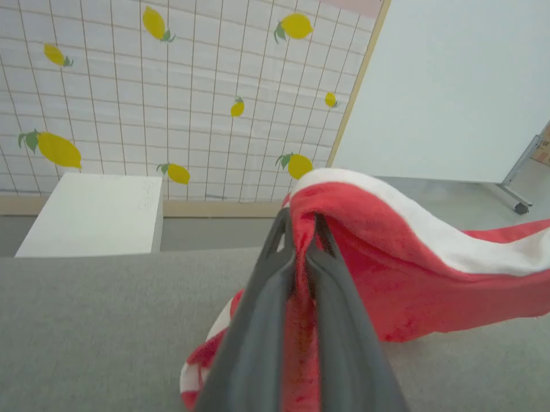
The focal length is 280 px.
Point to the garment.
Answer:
[438,274]

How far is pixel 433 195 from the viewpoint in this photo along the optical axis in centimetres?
131.3

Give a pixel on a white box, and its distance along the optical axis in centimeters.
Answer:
[94,214], 59.5 centimeters

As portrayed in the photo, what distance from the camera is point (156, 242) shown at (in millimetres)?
634

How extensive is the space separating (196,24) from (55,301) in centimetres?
53.1

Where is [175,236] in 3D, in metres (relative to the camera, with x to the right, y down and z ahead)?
(-0.276, 0.082, 0.793)

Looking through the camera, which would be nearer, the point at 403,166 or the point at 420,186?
the point at 403,166

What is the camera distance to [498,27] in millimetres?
799

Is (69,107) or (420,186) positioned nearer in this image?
(69,107)

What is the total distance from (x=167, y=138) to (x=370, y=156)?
0.711m

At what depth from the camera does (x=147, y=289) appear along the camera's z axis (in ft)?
0.824

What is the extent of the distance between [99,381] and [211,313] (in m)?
0.086

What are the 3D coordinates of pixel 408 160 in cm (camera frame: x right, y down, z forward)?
(53.8, -18.5, 108.8)

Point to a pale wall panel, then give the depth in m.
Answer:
(467, 85), 0.916 m

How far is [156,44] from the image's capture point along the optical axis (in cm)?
54.2

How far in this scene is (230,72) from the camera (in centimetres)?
60.4

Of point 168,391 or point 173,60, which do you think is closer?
point 168,391

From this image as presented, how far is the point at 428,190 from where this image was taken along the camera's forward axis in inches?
52.64

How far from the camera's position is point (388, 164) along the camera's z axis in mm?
1074

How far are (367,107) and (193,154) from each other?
56.9 centimetres
